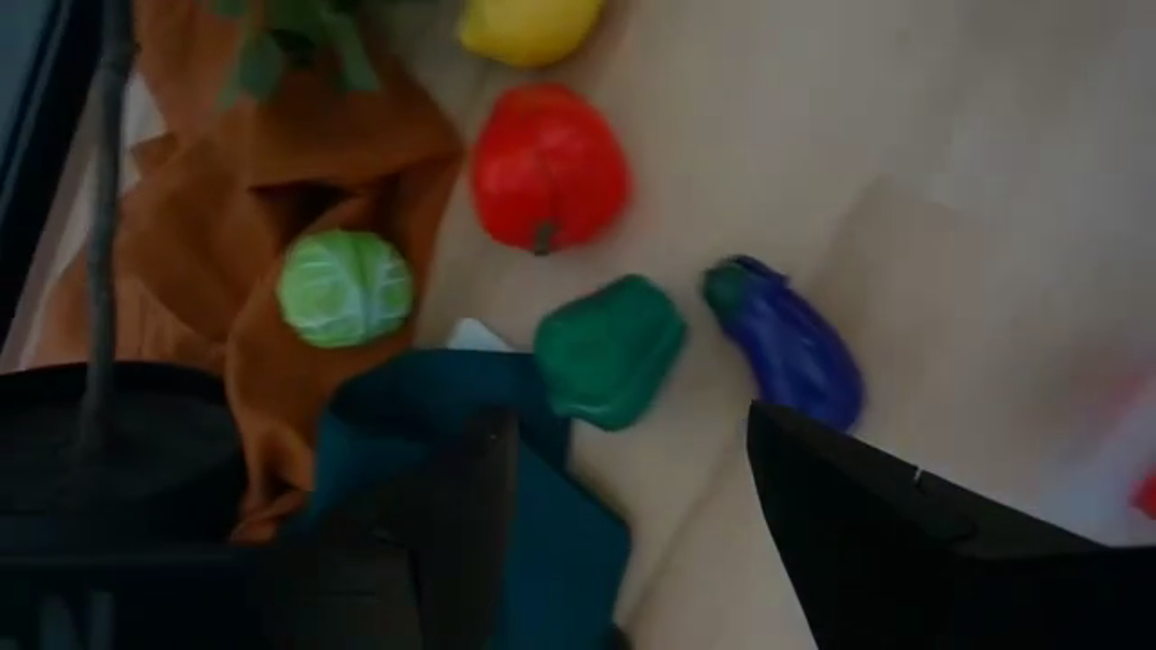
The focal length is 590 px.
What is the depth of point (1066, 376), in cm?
18.8
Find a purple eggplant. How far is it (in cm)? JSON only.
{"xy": [786, 338], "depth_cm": 18.7}
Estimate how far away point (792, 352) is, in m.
0.186
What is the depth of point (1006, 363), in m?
0.193
